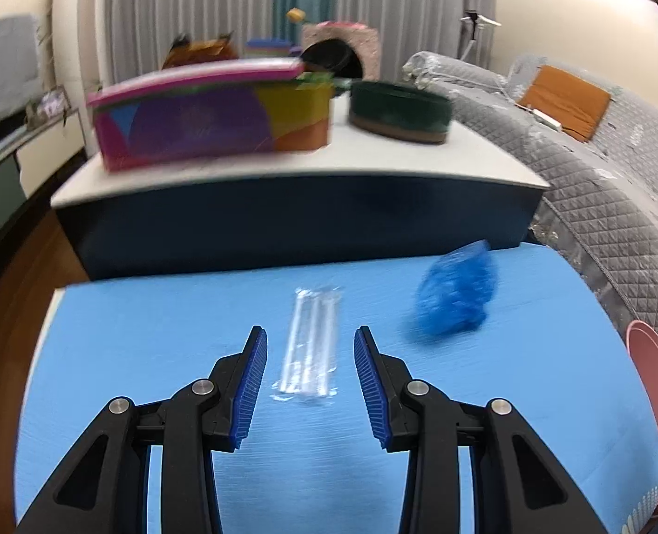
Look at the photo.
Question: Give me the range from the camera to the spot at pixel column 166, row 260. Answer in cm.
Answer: 25.0

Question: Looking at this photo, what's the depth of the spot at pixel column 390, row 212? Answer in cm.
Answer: 26.4

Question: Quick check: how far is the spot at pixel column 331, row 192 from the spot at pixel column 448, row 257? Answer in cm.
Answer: 11.1

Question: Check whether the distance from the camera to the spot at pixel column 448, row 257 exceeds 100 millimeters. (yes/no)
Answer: yes

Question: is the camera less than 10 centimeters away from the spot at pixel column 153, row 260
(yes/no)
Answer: no

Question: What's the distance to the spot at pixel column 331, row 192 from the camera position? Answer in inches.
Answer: 9.4

